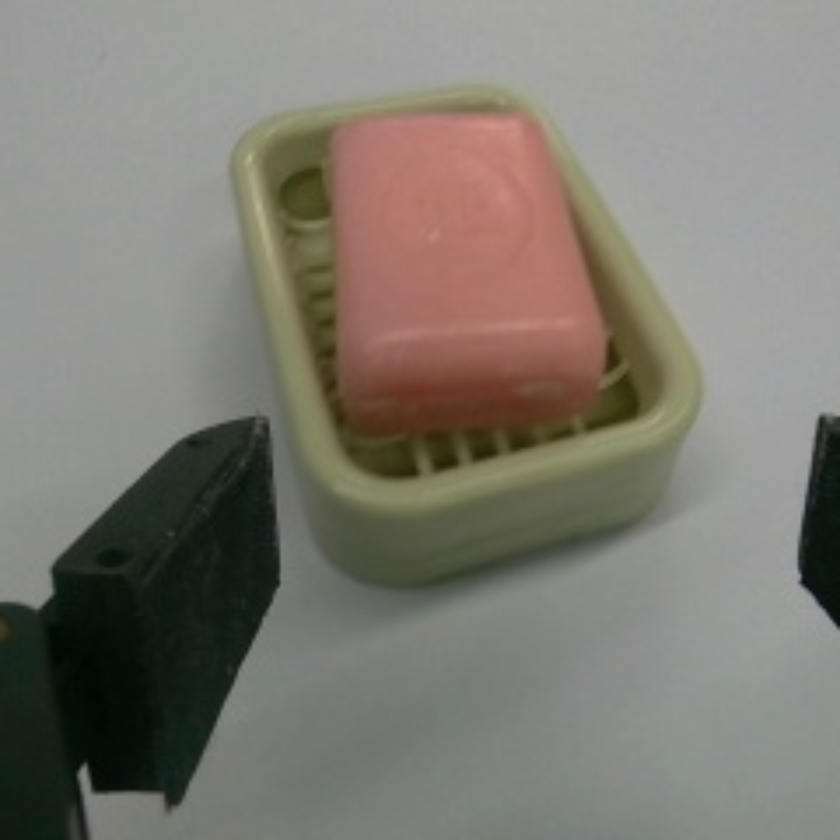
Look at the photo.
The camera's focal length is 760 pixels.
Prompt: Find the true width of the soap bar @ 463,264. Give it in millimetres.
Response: 51

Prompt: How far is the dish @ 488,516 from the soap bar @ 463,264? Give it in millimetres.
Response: 50

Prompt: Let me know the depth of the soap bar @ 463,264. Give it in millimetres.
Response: 152

